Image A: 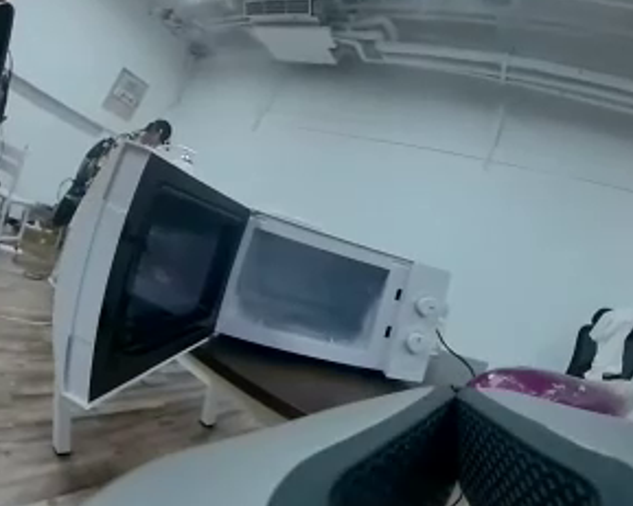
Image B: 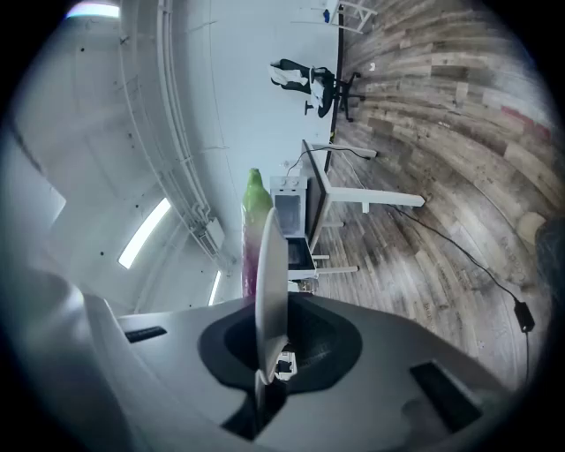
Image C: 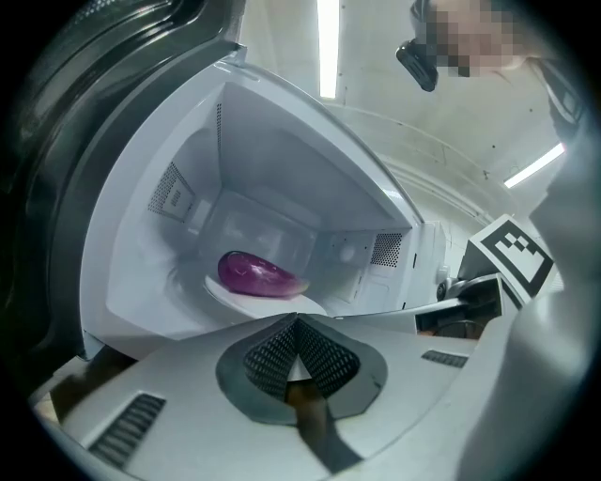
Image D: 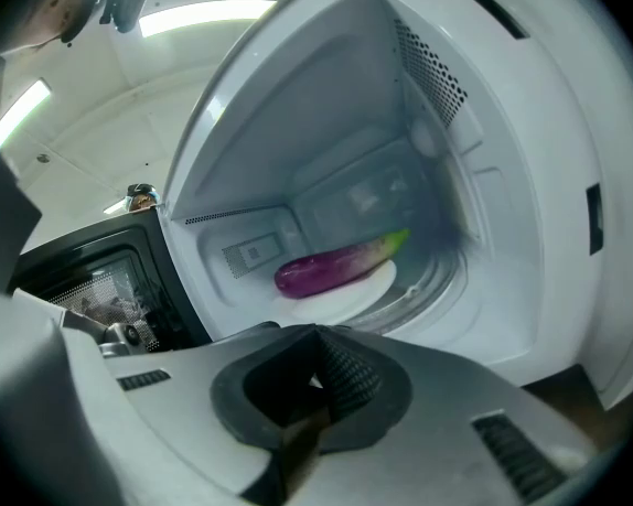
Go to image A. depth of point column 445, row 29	2.40 m
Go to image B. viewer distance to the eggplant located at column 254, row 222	0.11 m
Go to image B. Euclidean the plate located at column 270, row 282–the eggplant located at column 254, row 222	0.05 m
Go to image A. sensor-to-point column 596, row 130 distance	1.92 m
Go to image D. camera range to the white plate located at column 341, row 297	0.16 m
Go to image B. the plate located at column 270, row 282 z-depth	0.09 m
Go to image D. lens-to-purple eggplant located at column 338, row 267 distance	0.16 m
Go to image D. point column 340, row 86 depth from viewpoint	0.09 m
